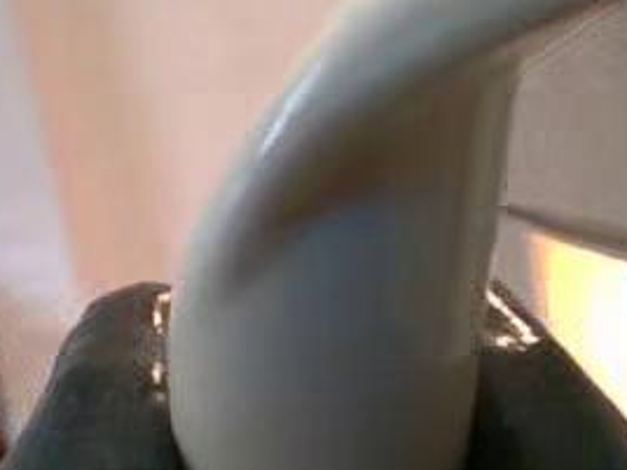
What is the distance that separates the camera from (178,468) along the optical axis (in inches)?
2.43

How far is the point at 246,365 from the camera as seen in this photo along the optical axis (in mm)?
58

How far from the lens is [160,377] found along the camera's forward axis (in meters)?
0.067

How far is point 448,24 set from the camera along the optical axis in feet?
0.247

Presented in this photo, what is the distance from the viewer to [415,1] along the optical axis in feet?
0.248

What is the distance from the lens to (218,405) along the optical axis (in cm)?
5.9
